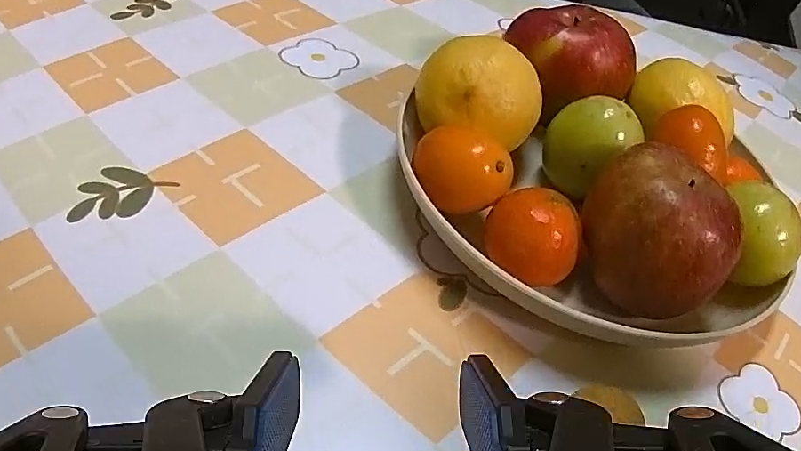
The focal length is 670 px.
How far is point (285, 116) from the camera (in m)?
0.32
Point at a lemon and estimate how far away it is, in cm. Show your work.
Pixel: (476, 82)
Edge pixels: (419, 75), (541, 102)
Size in the image = √((541 - 419)² + (102 - 75)²) = 125 px
Real size ≈ 5.4 cm
Distance from the camera = focal length × real size / size in the image = 670 × 5.4 / 125 = 28.9 cm
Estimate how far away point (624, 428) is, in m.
0.10
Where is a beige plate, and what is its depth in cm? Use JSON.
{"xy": [549, 307], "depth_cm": 22.2}
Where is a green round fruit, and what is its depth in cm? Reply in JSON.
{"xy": [772, 230], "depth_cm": 24.0}
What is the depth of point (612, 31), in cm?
30.4
